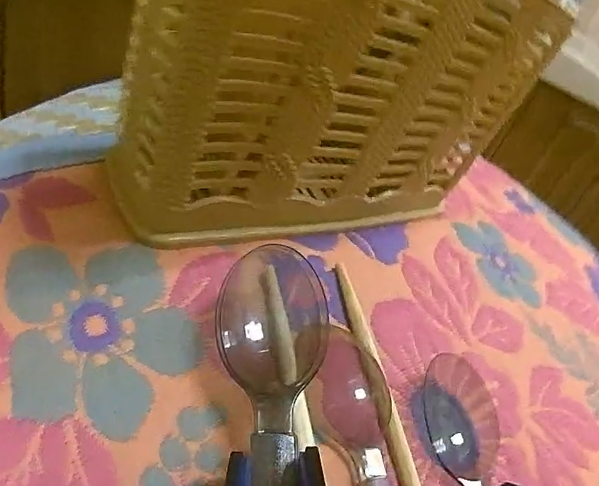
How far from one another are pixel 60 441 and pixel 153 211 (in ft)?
0.298

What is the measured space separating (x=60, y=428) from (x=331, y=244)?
5.61 inches

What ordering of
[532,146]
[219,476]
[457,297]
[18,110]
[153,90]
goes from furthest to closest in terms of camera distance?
[532,146] > [18,110] > [457,297] > [153,90] > [219,476]

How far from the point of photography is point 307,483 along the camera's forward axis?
0.096 metres

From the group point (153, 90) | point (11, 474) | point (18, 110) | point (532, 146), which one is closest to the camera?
point (11, 474)

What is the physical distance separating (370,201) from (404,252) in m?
0.033

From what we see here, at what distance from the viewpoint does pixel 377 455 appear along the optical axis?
147 mm

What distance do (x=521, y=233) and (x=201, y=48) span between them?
25.9 cm

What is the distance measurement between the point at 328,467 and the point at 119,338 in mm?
82

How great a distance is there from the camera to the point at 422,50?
16.1 centimetres

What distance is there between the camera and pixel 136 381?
0.450ft

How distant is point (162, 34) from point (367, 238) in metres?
0.138

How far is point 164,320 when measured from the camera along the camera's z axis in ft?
0.515

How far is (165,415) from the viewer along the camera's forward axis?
0.133 metres

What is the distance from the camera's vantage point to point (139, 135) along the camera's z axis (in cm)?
16.7

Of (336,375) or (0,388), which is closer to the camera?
(0,388)

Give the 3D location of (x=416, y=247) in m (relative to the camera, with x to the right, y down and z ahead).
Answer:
(0.061, 0.001, 0.243)

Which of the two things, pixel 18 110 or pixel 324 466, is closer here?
pixel 324 466

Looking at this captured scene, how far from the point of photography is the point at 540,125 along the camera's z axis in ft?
2.078

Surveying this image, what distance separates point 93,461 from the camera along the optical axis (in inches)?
4.48

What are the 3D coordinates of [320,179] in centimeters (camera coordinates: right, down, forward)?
(0.9, -2.7, 19.7)

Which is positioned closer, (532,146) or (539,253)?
(539,253)

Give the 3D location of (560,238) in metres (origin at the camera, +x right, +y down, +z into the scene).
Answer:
(0.205, -0.013, 0.333)
